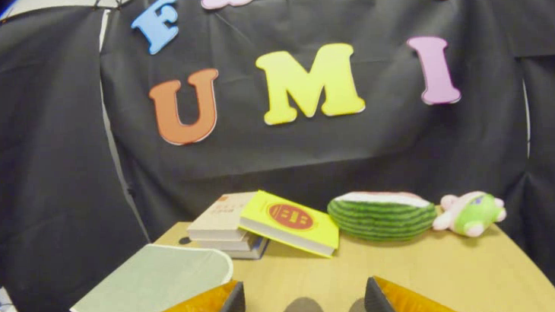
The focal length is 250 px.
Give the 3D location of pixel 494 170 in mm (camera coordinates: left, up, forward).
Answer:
(-891, -29, 744)

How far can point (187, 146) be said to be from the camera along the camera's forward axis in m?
0.993

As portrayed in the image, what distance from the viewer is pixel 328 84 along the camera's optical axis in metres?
0.859

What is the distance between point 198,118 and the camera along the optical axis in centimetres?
96.9

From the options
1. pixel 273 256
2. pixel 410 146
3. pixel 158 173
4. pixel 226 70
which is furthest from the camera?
pixel 158 173

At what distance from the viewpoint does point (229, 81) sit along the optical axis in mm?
924

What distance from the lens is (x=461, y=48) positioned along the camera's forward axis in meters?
0.689

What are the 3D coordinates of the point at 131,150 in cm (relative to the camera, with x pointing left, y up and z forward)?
(69.0, 5.3, 103.4)

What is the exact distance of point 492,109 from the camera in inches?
27.68

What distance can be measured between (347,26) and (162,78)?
79.8 centimetres

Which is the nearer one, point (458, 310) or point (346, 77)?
point (458, 310)

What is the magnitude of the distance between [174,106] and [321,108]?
605 millimetres

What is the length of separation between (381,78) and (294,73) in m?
0.315

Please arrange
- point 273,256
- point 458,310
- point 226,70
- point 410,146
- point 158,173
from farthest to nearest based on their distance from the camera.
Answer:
point 158,173, point 226,70, point 410,146, point 273,256, point 458,310

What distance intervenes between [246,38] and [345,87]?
1.464ft

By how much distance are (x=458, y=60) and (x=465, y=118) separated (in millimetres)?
268

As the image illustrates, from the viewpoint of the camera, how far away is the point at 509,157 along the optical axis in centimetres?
71.1

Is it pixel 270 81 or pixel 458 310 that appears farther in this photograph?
pixel 270 81

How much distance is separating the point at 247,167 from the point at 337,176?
1.127 ft

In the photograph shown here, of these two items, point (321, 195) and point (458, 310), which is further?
point (321, 195)

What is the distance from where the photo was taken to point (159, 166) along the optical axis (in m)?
1.023

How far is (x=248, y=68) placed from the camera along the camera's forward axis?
90.6 centimetres

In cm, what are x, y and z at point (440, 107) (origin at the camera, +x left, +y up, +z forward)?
(-59.2, 22.8, 77.0)
